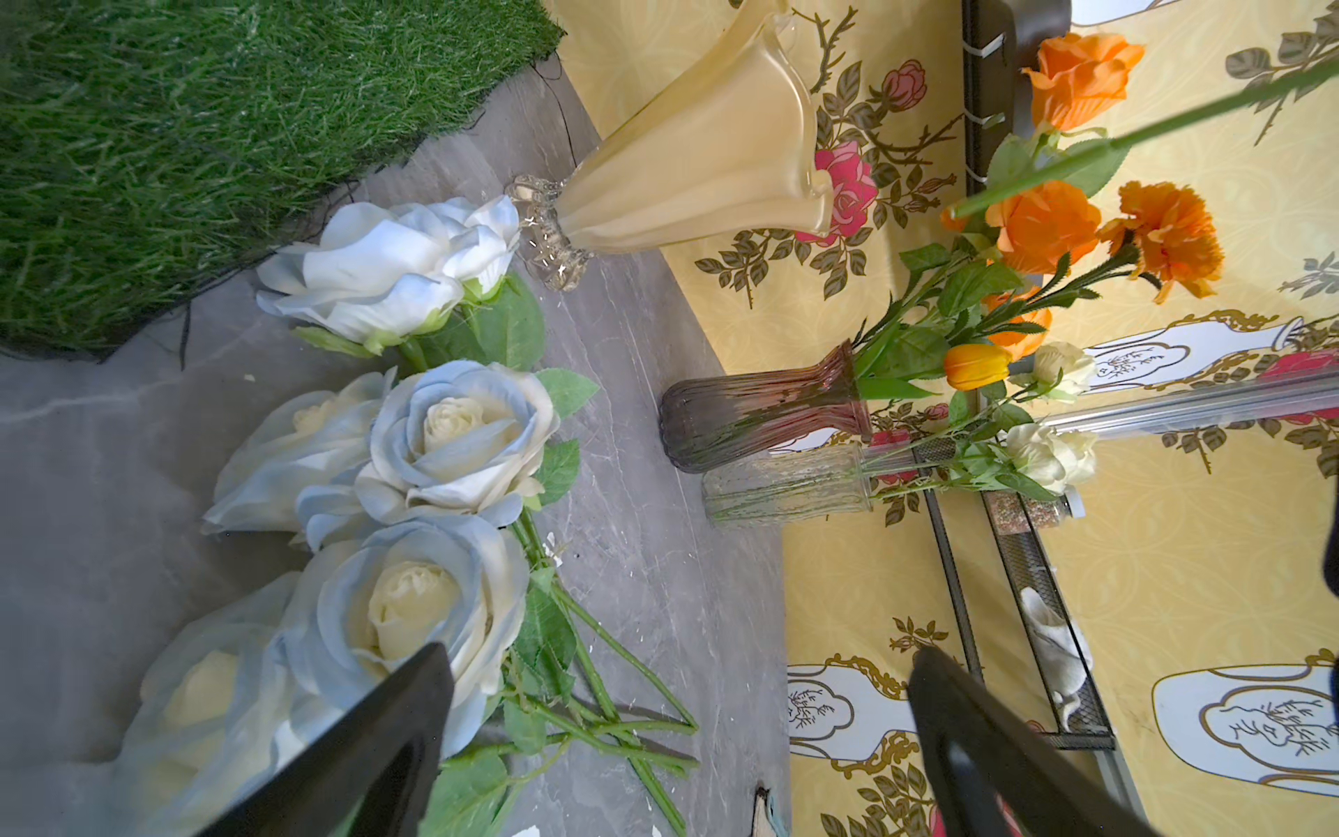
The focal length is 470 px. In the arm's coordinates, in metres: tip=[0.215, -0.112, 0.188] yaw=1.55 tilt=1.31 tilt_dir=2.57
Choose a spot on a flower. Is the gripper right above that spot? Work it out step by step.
Flower: pixel (1085, 65)
Where the gripper would land: (331, 675)
Offset right in the image: about 0.178 m
Offset up in the image: about 0.330 m
Image right, in the arm's axes = (cos(yaw), sin(yaw)) = (cos(1.55), sin(1.55)) = (0.021, 1.000)
Image up, in the arm's axes = (-sin(yaw), cos(yaw)) = (-1.000, 0.021)
Move = offset right * image right + offset up * image up = 0.178 * (0.021, 1.000) + 0.330 * (-1.000, 0.021) = (-0.326, 0.185) m
New position = tip + move = (0.215, -0.112) + (-0.326, 0.185) = (-0.111, 0.073) m
Distance to move = sqrt((-0.326)^2 + 0.185^2) = 0.375 m
Lined up (within 0.02 m)? 0.375 >= 0.02, so no
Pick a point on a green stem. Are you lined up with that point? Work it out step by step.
Green stem: pixel (1071, 164)
Where the gripper would land: (331, 675)
Offset right in the image: about 0.227 m
Offset up in the image: about 0.301 m
Image right, in the arm's axes = (cos(yaw), sin(yaw)) = (cos(1.55), sin(1.55)) = (0.021, 1.000)
Image up, in the arm's axes = (-sin(yaw), cos(yaw)) = (-1.000, 0.021)
Move = offset right * image right + offset up * image up = 0.227 * (0.021, 1.000) + 0.301 * (-1.000, 0.021) = (-0.296, 0.233) m
New position = tip + move = (0.215, -0.112) + (-0.296, 0.233) = (-0.081, 0.121) m
Distance to move = sqrt((-0.296)^2 + 0.233^2) = 0.377 m
Lined up (within 0.02 m)? 0.377 >= 0.02, so no
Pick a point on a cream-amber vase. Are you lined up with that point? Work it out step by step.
Cream-amber vase: pixel (704, 167)
Where the gripper would land: (331, 675)
Offset right in the image: about 0.086 m
Offset up in the image: about 0.269 m
Image right, in the arm's axes = (cos(yaw), sin(yaw)) = (cos(1.55), sin(1.55)) = (0.021, 1.000)
Image up, in the arm's axes = (-sin(yaw), cos(yaw)) = (-1.000, 0.021)
Move = offset right * image right + offset up * image up = 0.086 * (0.021, 1.000) + 0.269 * (-1.000, 0.021) = (-0.267, 0.092) m
New position = tip + move = (0.215, -0.112) + (-0.267, 0.092) = (-0.052, -0.020) m
Distance to move = sqrt((-0.267)^2 + 0.092^2) = 0.282 m
Lined up (within 0.02 m)? 0.282 >= 0.02, so no
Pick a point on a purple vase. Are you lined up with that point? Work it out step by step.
Purple vase: pixel (727, 416)
Where the gripper would land: (331, 675)
Offset right in the image: about 0.328 m
Offset up in the image: about 0.232 m
Image right, in the arm's axes = (cos(yaw), sin(yaw)) = (cos(1.55), sin(1.55)) = (0.021, 1.000)
Image up, in the arm's axes = (-sin(yaw), cos(yaw)) = (-1.000, 0.021)
Move = offset right * image right + offset up * image up = 0.328 * (0.021, 1.000) + 0.232 * (-1.000, 0.021) = (-0.225, 0.333) m
New position = tip + move = (0.215, -0.112) + (-0.225, 0.333) = (-0.010, 0.221) m
Distance to move = sqrt((-0.225)^2 + 0.333^2) = 0.402 m
Lined up (within 0.02 m)? 0.402 >= 0.02, so no
